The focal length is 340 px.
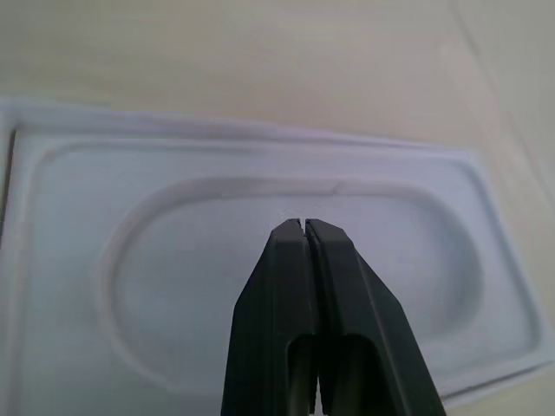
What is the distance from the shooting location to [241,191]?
120mm

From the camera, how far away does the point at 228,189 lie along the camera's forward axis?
0.118 metres

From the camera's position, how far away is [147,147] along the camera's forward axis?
0.114m

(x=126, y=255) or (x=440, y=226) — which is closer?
(x=126, y=255)

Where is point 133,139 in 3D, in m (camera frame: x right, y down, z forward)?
(-0.046, -0.023, 0.113)

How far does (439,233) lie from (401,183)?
0.027 m

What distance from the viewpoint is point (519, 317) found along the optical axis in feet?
0.466

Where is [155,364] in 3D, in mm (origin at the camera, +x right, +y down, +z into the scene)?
(-31, 41, 89)

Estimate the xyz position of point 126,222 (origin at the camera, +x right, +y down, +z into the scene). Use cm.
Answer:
(-4.4, 0.4, 10.2)

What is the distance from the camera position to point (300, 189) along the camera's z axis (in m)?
0.129

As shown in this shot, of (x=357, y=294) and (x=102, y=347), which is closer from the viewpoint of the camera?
(x=357, y=294)

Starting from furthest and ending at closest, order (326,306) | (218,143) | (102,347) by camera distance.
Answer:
(218,143), (102,347), (326,306)

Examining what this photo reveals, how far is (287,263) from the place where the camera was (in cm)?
6.9

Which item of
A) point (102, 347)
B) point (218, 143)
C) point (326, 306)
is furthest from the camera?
point (218, 143)

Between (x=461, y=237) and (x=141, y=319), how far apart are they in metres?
0.134

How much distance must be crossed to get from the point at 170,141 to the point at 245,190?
31 mm

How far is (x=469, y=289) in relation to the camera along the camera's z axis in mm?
141

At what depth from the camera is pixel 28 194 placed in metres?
0.096

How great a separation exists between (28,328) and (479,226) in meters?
0.174

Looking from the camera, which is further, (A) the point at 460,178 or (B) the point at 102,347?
(A) the point at 460,178

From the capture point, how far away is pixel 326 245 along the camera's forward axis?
0.073 meters

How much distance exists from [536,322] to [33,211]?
0.629 ft

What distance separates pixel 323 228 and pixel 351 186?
0.061 meters
